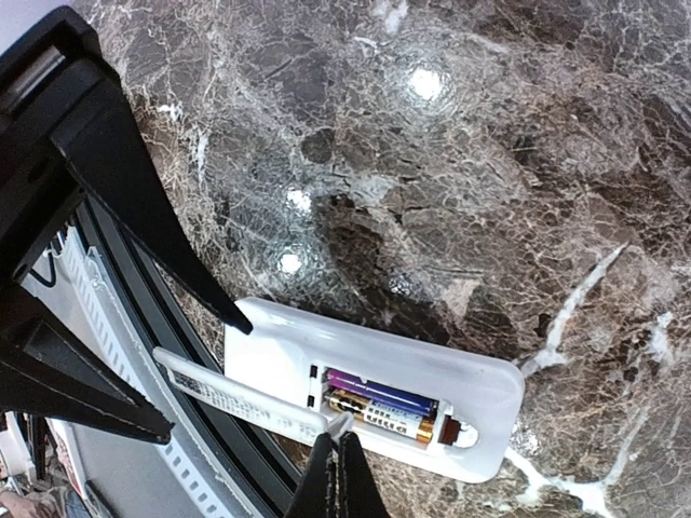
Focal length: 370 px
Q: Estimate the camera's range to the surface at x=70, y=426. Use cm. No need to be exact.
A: Somewhere near 37 cm.
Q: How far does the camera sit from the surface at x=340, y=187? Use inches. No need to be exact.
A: Around 6 in.
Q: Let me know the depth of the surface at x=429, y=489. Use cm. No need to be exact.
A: Roughly 14 cm.
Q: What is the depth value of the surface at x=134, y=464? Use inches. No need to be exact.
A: Approximately 11 in.
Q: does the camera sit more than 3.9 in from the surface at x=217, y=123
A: Yep.
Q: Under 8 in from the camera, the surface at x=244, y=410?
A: Yep.
